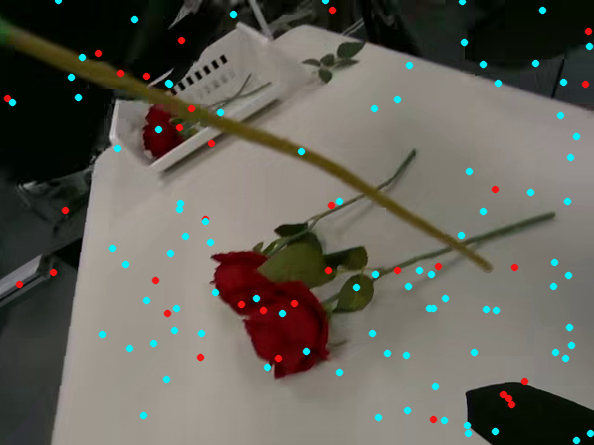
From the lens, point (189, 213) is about 24.6 inches away.
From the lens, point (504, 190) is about 15.1 inches away.
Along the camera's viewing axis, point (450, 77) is 22.1 inches out.
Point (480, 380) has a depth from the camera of 11.0 inches.
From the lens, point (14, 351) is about 77.9 inches away.
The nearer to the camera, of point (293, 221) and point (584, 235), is point (584, 235).
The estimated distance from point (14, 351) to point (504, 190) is 98.4 inches.
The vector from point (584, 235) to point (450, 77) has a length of 13.5 inches.
